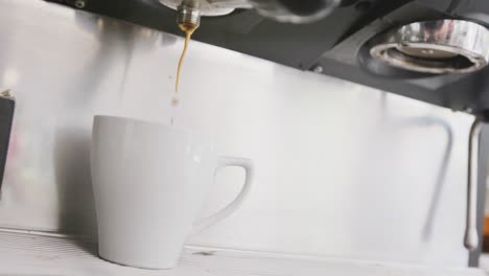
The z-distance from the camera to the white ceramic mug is four hundred eighty-four millimetres.
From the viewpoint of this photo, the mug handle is five hundred thirty-seven millimetres away.
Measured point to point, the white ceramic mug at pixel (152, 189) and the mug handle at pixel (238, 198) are seventy-seven millimetres apart.
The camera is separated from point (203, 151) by four hundred ninety-nine millimetres.
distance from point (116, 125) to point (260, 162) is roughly one hundred eighty-nine millimetres
